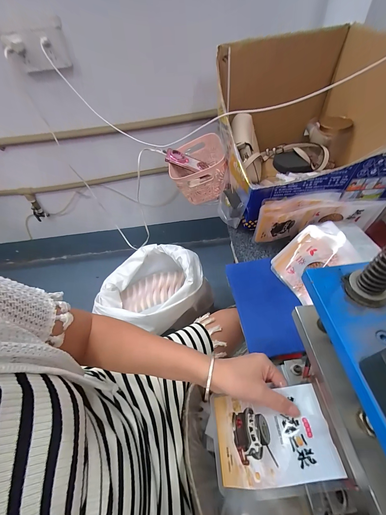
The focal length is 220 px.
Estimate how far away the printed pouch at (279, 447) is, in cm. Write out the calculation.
Opposite edges: (219, 468), (337, 451)
Actual size ≈ 15.3 cm
Size in pixels = √((337 - 219)² + (468 - 451)²) = 119 px
Distance = focal length · actual size / size in pixels = 220 · 15.3 / 119 = 28.3 cm
